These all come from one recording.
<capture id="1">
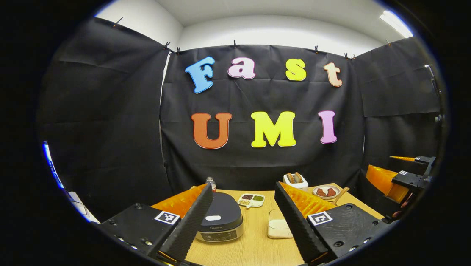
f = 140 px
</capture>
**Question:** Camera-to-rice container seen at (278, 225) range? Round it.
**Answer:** Approx. 43 centimeters.

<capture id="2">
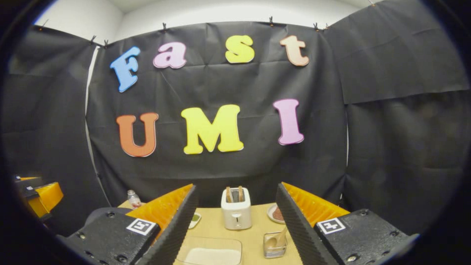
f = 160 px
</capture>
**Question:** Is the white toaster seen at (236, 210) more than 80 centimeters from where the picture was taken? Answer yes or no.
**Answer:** No.

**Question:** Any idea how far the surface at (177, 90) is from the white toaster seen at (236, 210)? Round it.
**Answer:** Approx. 85 centimeters.

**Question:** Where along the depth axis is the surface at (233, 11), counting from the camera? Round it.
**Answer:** Approx. 103 centimeters.

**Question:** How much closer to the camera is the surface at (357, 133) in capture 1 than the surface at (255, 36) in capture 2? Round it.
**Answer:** 24 centimeters.

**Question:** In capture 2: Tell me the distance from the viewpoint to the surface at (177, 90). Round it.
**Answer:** Approx. 94 centimeters.

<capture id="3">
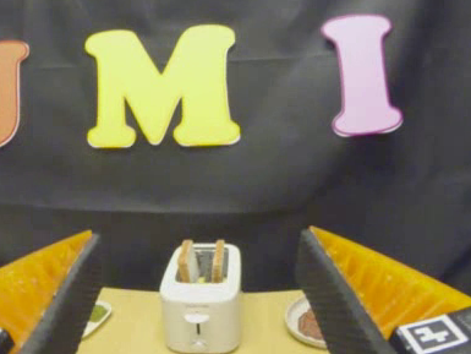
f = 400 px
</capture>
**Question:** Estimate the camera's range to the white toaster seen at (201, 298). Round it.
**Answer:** Approx. 58 centimeters.

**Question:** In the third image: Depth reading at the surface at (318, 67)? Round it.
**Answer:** Approx. 86 centimeters.

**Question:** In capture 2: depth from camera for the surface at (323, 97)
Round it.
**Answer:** Approx. 99 centimeters.

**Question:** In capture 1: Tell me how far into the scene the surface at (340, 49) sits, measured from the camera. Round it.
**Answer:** Approx. 85 centimeters.

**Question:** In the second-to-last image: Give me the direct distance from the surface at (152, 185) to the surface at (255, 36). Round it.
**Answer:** Approx. 143 centimeters.

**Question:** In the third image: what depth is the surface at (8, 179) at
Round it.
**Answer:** Approx. 87 centimeters.

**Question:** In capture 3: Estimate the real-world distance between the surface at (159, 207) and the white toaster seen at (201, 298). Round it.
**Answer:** Approx. 37 centimeters.

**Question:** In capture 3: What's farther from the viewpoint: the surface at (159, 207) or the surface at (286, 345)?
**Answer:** The surface at (159, 207).

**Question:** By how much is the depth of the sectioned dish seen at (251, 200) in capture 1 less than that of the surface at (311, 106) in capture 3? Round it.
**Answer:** 16 centimeters.

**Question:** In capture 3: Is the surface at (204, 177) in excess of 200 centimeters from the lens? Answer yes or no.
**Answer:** No.

